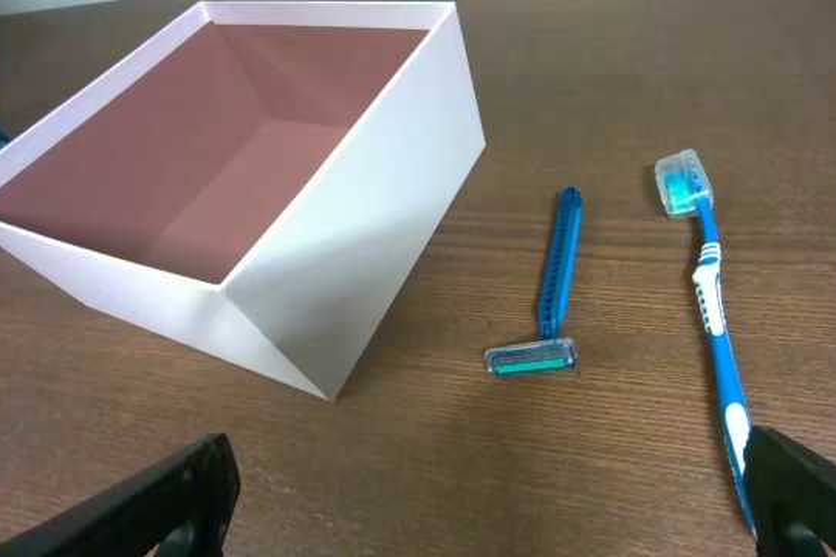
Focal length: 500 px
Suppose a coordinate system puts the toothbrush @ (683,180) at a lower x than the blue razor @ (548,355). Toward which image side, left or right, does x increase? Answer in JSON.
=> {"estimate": "left"}
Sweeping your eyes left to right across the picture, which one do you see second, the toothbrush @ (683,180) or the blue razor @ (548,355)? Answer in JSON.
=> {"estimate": "the toothbrush"}
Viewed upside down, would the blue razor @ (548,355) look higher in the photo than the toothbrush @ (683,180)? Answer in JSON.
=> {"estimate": "yes"}
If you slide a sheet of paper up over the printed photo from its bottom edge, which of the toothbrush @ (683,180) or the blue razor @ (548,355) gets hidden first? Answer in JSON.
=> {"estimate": "the blue razor"}
